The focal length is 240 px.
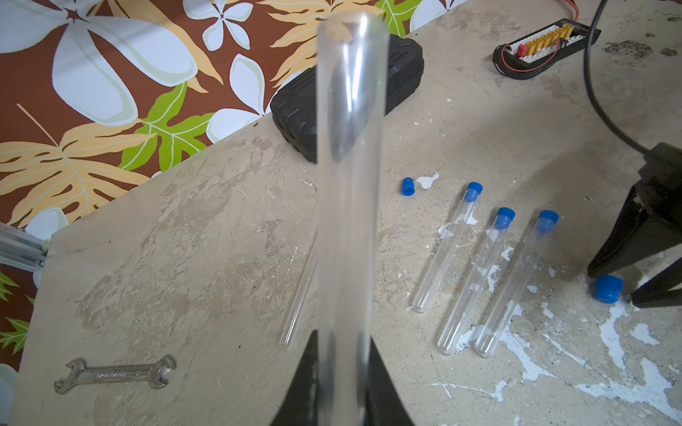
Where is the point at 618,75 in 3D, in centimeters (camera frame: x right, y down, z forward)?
(40.5, -18.4, 34.7)

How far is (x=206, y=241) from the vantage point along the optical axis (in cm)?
34.5

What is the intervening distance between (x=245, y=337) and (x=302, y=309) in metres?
0.07

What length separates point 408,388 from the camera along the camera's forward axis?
0.694 ft

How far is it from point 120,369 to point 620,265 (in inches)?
19.57

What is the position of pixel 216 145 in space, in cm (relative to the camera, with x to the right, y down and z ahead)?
(-24.0, -11.8, 46.6)

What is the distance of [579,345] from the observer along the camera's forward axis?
0.20 meters

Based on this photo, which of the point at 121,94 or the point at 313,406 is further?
the point at 121,94

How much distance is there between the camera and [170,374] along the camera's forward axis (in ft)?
0.85

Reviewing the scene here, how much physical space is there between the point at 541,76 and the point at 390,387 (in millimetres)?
503

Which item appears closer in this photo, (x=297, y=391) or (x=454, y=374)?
(x=297, y=391)

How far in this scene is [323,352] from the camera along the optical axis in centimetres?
6.9

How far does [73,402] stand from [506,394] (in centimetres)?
44.2

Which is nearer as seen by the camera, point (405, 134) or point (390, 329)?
point (390, 329)

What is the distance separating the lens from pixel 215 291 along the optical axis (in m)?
0.30

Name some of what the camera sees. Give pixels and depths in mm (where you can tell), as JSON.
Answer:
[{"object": "held tube", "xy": [349, 221]}, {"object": "case", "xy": [404, 73], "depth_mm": 370}]

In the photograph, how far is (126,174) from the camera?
444 mm

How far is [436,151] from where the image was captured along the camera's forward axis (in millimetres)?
344
